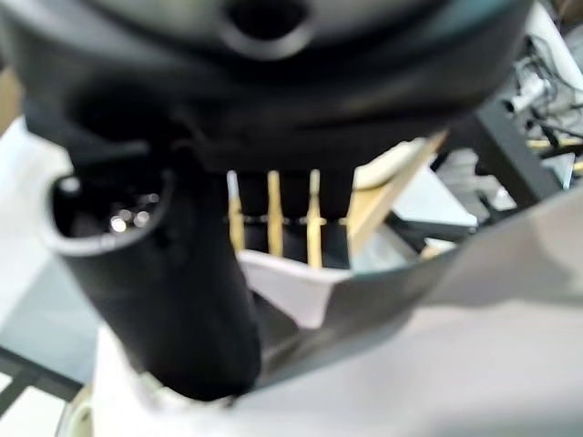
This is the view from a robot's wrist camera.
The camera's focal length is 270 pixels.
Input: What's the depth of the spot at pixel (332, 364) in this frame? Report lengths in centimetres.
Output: 7.2 cm.
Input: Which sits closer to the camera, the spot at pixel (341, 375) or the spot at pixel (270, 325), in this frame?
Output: The spot at pixel (341, 375).
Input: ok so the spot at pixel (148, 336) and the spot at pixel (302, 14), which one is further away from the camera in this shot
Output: The spot at pixel (148, 336).
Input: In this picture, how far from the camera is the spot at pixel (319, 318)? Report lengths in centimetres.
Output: 9.5 cm.
